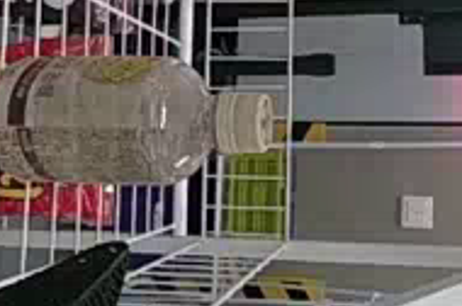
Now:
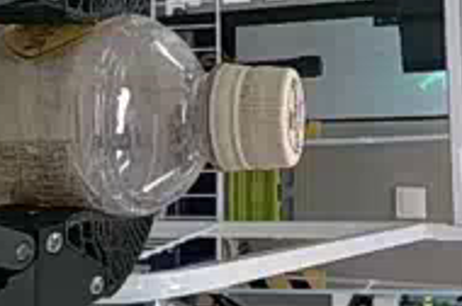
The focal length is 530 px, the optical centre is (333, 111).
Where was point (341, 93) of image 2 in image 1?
[354, 94]
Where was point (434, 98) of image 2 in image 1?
[443, 104]
